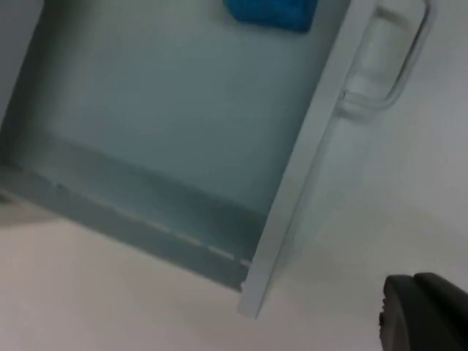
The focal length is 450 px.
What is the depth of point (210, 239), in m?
0.321
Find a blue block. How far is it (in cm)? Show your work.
Position in the image: (293, 14)
Endpoints: (233, 16), (313, 16)
Apparent size = 313 - 233 = 80 px
Actual size ~ 5.0 cm
Distance from the camera = focal length * actual size / apparent size = 450 * 5.0 / 80 = 28.1 cm
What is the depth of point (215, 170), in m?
0.321
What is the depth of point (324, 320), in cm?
29.2
